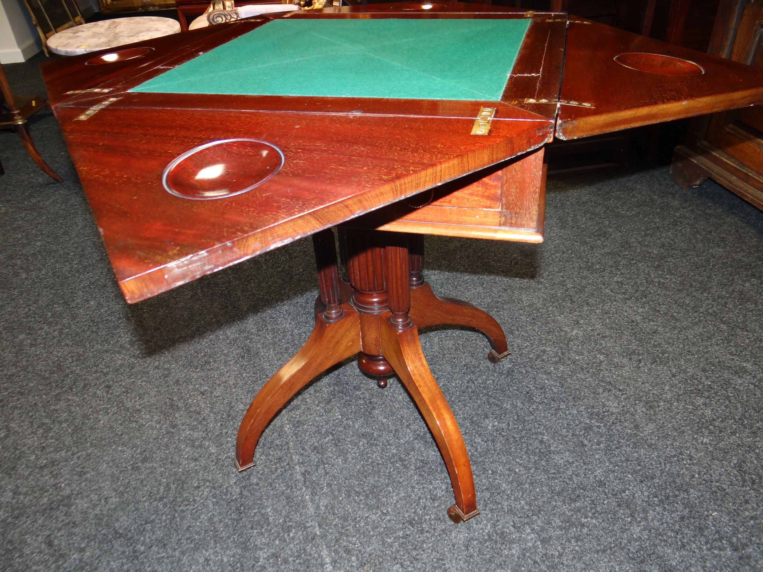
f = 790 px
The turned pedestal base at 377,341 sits 1163 millimeters from the camera.
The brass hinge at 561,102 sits 876 millimeters from the camera.
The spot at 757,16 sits 1509 millimeters from the camera.
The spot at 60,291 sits 1562 millimeters from the camera.
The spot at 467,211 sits 898 millimeters from the camera.
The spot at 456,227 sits 901 millimeters from the camera.
